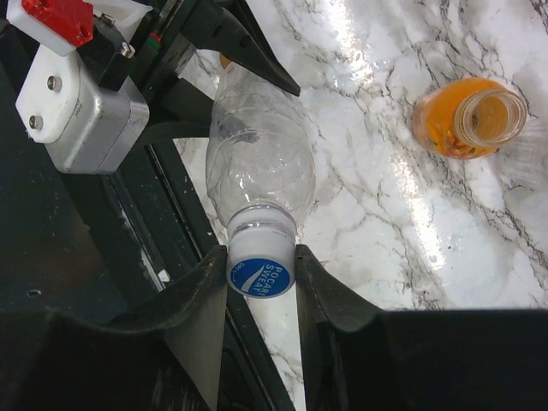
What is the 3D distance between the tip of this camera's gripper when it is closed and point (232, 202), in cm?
3.0

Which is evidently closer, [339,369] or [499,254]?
[339,369]

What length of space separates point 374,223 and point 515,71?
19.1cm

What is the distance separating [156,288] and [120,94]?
0.348 m

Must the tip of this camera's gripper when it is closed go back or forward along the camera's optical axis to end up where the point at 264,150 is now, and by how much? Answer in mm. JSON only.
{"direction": "forward", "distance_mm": 25}

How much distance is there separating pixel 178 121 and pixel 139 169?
8.32 inches

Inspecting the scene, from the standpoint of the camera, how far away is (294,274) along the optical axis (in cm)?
13.6

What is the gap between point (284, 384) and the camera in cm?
43.2

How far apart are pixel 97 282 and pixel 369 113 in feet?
1.325

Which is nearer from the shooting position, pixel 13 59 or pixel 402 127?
pixel 402 127

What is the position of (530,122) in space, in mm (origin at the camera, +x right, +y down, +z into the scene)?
(240, -80, 313)

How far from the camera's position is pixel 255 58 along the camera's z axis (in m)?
0.210

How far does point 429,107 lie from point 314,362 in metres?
0.261

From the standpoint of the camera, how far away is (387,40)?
320 mm

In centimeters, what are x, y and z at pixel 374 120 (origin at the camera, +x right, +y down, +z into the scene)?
(9.9, -8.8, 33.9)

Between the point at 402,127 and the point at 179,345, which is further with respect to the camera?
the point at 402,127

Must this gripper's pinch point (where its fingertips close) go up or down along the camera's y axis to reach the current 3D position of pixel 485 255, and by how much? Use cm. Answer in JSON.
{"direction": "down", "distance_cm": 3.1}

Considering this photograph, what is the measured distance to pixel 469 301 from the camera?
1.189 feet

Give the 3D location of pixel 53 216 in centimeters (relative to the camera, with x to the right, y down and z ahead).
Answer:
(-29.3, 1.2, 43.8)

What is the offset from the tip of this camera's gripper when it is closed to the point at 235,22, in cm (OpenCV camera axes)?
(-1.5, -11.6, 2.5)

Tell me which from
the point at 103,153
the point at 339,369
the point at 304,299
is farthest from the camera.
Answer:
the point at 103,153

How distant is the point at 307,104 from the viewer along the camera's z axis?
0.348 m

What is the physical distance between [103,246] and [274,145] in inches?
13.75

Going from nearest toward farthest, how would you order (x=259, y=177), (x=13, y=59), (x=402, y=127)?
(x=259, y=177), (x=402, y=127), (x=13, y=59)

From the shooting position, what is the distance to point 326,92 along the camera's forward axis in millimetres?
342

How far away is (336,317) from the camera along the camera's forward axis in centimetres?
7.1

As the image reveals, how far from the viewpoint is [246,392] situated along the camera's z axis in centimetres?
44.1
